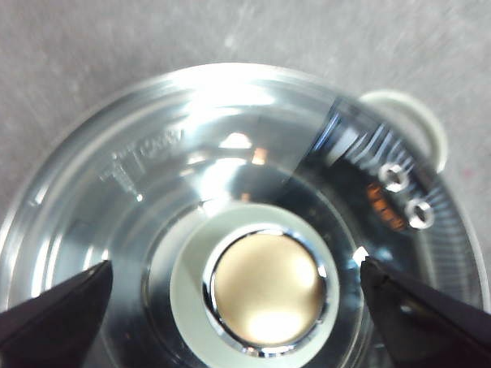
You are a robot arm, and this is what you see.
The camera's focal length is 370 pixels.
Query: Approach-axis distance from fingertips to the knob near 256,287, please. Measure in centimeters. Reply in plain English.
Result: The knob near 256,287 lies ahead of the gripper tips, along the gripper axis, by 0.5 centimeters.
